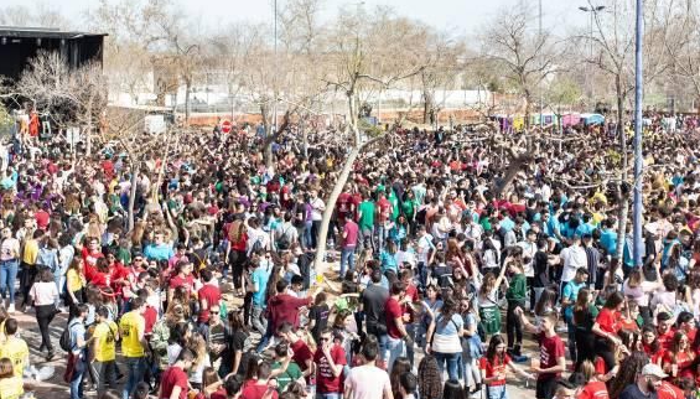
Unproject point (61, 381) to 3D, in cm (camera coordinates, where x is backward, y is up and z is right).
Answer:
(-1091, -203, -322)

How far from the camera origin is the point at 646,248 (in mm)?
14421

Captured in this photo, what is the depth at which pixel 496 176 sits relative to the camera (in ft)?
82.8

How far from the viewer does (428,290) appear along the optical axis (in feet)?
38.1

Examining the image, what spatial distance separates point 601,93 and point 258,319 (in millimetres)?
43782

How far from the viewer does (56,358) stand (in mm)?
11638

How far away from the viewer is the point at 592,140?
119 ft

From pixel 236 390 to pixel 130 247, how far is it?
273 inches

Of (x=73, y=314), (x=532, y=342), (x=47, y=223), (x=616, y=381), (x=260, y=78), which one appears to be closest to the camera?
(x=616, y=381)

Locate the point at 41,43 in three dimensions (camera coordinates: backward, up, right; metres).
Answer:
(-40.16, 6.44, -12.79)

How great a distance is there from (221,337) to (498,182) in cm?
1110

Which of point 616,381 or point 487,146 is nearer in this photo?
point 616,381

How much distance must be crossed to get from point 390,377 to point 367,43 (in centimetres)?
3728

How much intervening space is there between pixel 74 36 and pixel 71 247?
89.6 ft

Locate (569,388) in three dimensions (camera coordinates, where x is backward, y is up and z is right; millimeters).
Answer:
(-7498, -1417, 1644)

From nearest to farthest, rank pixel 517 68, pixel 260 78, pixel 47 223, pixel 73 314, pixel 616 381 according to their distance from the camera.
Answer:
pixel 616 381 < pixel 73 314 < pixel 47 223 < pixel 517 68 < pixel 260 78

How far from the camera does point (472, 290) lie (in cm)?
1243

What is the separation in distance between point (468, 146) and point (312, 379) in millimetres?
24751

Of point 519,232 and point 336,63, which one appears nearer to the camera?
point 519,232

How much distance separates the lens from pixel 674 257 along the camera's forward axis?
1302 centimetres

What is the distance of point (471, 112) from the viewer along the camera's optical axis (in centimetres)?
5896

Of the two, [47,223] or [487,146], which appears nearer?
[47,223]

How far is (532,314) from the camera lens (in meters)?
13.6
